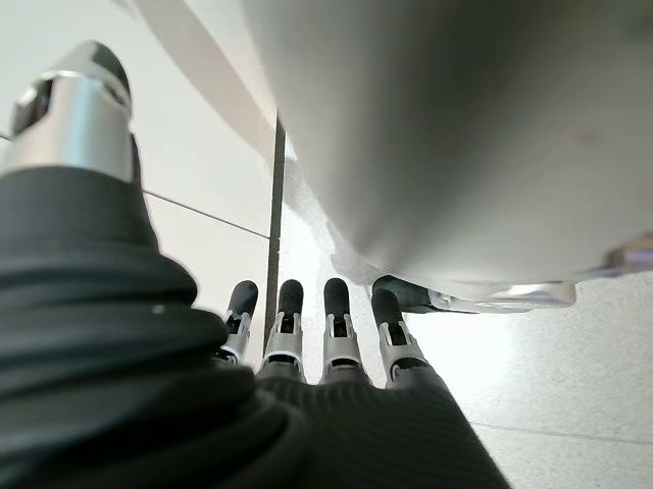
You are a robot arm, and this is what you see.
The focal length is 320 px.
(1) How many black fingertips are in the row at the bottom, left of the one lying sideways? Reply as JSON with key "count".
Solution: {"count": 4}
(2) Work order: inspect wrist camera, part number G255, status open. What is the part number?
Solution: The part number is G255.
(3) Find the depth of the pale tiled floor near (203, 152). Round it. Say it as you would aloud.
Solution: seventeen inches
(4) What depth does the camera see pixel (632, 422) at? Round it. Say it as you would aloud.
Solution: eighteen inches
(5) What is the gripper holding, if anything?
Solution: Nothing clearly in its grasp
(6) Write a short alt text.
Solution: Black and silver robot hand above pale tiles
